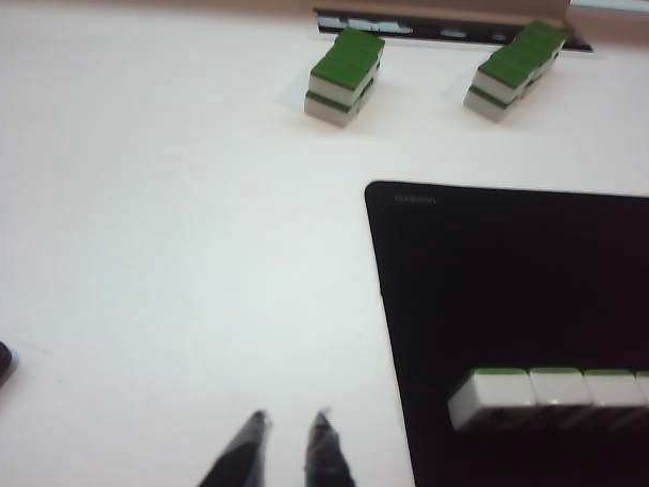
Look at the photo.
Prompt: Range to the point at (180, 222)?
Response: 35.8 centimeters.

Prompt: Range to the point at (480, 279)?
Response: 35.8 centimeters.

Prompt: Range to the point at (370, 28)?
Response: 59.9 centimeters.

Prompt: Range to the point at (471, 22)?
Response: 65.1 centimeters.

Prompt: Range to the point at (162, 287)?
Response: 32.1 centimeters.

